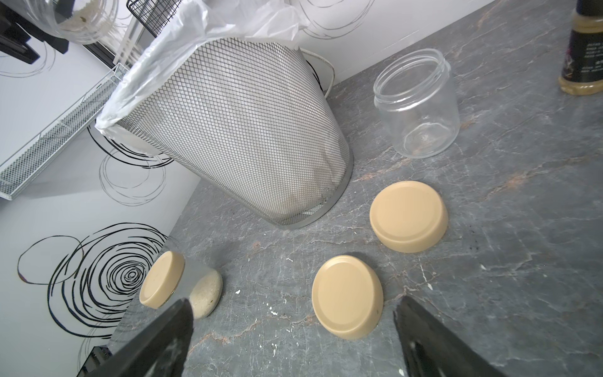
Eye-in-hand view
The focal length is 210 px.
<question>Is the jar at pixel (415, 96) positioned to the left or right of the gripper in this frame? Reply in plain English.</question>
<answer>Aligning the TCP with the jar at pixel (415, 96) requires a shift to the right.</answer>
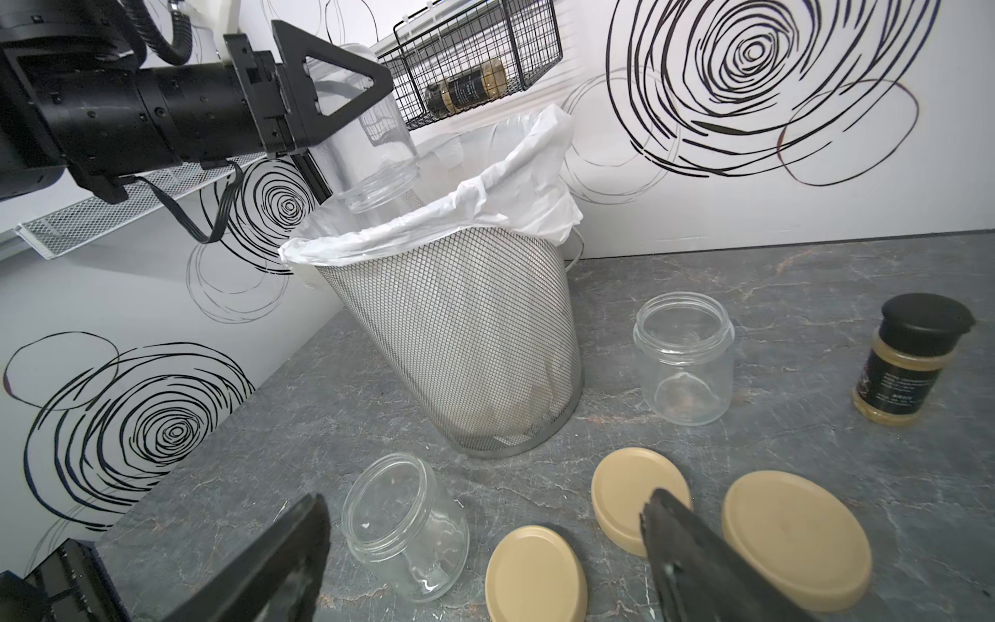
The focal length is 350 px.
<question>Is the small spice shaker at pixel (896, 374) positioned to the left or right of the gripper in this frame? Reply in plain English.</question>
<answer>Aligning the TCP with the small spice shaker at pixel (896, 374) requires a shift to the right.</answer>
